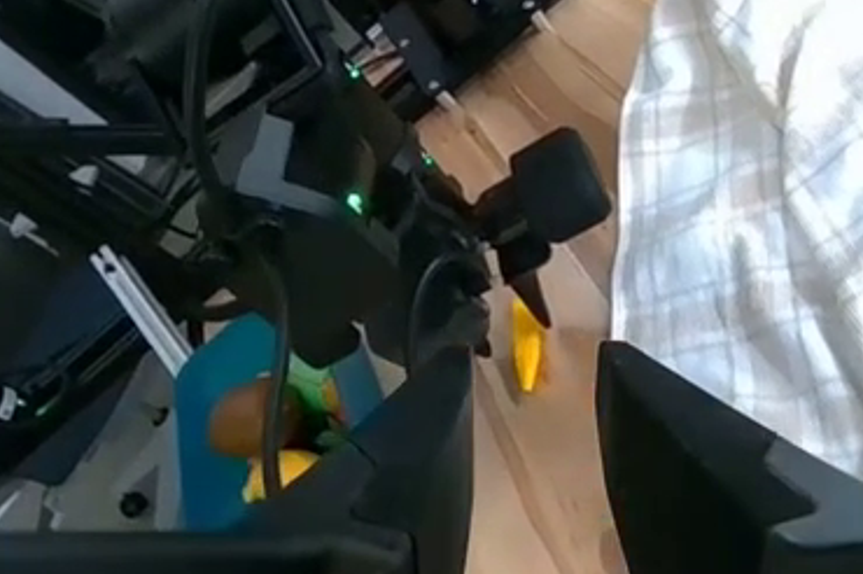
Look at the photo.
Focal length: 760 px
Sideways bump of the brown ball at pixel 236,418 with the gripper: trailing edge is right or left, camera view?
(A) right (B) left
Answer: (A) right
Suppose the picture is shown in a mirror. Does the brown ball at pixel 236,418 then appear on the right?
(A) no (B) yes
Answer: (B) yes
